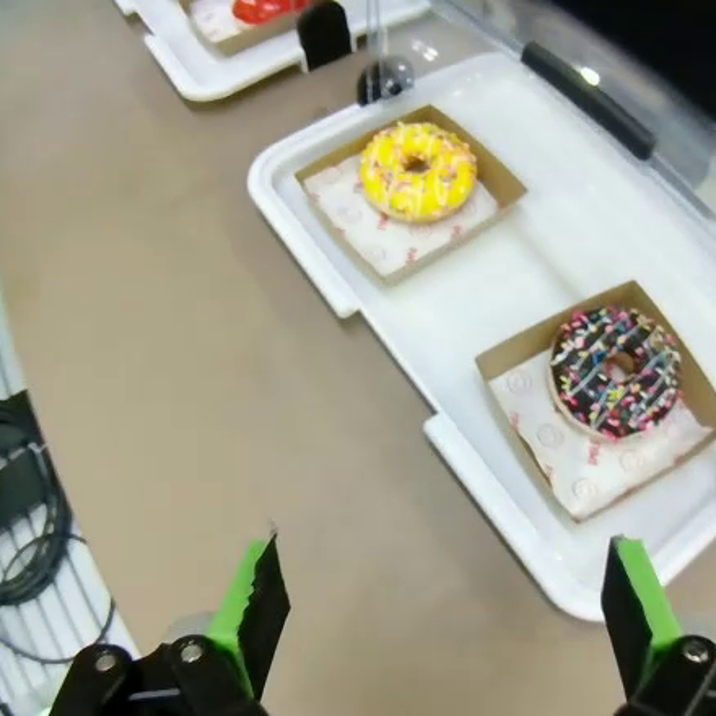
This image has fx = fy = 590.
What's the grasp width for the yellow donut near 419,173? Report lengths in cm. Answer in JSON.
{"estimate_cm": 9.3}
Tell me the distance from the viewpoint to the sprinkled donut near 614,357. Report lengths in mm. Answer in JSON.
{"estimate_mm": 386}
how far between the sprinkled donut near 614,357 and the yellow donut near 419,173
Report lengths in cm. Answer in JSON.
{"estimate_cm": 20.9}
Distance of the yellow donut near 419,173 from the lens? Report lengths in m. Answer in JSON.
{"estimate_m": 0.445}
